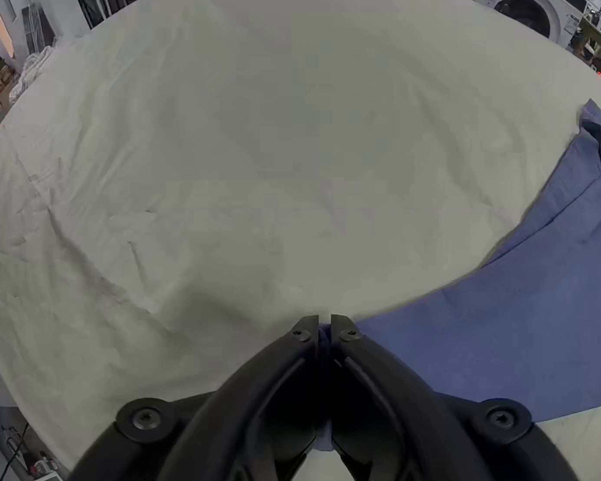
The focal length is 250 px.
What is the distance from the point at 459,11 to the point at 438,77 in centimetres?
37.6

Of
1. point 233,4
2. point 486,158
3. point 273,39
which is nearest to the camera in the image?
point 486,158

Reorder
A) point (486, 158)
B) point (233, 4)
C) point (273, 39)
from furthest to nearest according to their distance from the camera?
point (233, 4) → point (273, 39) → point (486, 158)

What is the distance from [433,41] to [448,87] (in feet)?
0.38

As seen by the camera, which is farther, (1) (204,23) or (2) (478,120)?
(1) (204,23)

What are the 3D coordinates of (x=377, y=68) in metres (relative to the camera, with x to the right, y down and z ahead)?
(0.070, -0.158, 0.184)

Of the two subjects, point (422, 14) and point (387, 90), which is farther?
point (422, 14)

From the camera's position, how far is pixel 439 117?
6.52 inches

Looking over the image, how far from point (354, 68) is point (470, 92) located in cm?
12.2

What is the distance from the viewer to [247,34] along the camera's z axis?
8.31 inches

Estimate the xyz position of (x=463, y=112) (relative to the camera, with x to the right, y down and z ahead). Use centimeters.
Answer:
(14.4, -11.1, 16.7)

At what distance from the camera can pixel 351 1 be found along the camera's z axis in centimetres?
25.7

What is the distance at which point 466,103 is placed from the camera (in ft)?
0.56

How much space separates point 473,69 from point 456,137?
142mm

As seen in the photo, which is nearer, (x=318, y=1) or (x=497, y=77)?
(x=497, y=77)

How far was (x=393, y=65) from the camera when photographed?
0.19 m

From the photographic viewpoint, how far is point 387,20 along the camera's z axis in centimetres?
23.0

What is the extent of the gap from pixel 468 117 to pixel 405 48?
4.51 inches

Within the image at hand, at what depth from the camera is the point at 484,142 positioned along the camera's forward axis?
0.16 m

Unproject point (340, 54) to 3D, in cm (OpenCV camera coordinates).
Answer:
(3.6, -17.9, 19.2)

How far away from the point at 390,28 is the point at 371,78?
0.14 m

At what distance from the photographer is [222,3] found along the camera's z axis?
0.855 feet

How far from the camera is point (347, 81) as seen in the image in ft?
0.58
